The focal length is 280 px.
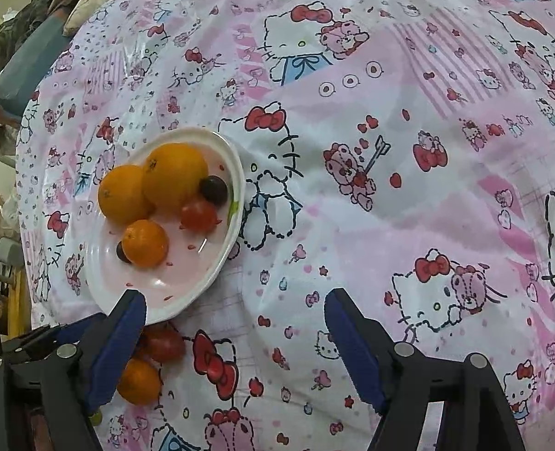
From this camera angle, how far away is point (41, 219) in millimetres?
317

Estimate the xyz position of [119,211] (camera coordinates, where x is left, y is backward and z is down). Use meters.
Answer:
(0.150, -0.241, -0.013)

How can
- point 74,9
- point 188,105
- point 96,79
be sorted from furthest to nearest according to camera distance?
point 74,9, point 96,79, point 188,105

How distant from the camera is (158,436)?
0.180m

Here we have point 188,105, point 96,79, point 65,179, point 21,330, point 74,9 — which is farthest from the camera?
point 21,330

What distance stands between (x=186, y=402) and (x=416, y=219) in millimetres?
222

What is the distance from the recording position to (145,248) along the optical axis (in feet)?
0.735

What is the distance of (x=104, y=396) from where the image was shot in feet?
0.196

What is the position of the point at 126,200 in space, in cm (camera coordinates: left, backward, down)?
(14.1, -23.9, -2.4)

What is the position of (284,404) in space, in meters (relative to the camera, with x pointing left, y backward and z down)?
(-0.009, -0.157, 0.115)

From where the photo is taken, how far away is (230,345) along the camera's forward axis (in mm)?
193

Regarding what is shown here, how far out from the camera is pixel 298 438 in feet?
0.459

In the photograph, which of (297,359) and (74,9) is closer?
(297,359)

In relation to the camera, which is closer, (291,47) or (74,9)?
(291,47)

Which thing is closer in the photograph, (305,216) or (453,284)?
(453,284)

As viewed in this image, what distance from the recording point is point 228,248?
0.193 meters

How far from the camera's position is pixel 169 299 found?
215 millimetres

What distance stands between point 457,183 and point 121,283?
30.2 centimetres

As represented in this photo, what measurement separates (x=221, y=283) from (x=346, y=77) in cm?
19.6

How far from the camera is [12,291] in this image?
3.286ft

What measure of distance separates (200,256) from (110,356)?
0.537ft

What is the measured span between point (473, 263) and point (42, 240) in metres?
0.490

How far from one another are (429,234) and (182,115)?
0.916 feet
